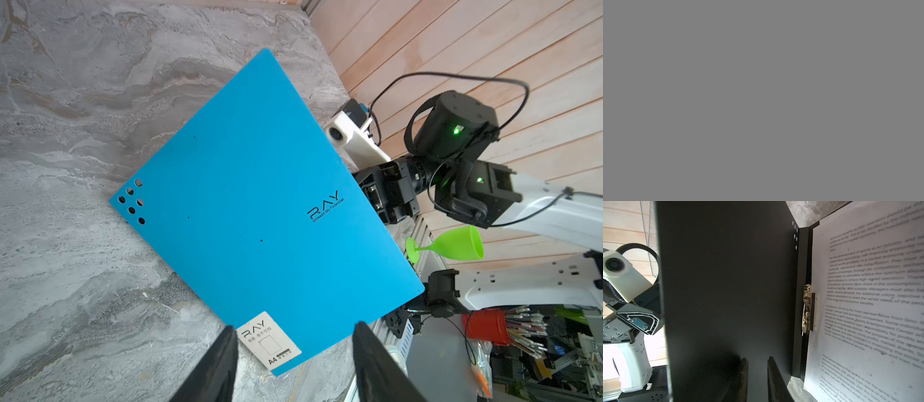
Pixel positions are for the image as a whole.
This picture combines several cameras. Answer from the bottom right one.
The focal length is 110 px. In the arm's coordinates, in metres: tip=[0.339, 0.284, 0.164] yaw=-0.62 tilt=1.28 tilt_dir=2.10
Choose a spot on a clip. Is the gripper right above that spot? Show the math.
Clip: pixel (808, 308)
Where the gripper would land: (864, 340)
Error right in the picture ~ -0.088 m
Error up in the picture ~ 0.025 m
Picture right, in the arm's axes = (cos(yaw), sin(yaw)) = (cos(-0.62), sin(-0.62)) = (0.814, -0.581)
Picture up, in the arm's axes = (-sin(yaw), cos(yaw)) = (0.581, 0.814)
Move = error right * picture right + error up * picture up = -0.088 * (0.814, -0.581) + 0.025 * (0.581, 0.814) = (-0.057, 0.071) m
New position = tip + move = (0.339, 0.284) + (-0.057, 0.071) = (0.282, 0.355) m
Distance to move = sqrt((-0.057)**2 + 0.071**2) = 0.091 m
Lined up (within 0.02 m)? 0.091 >= 0.02, so no
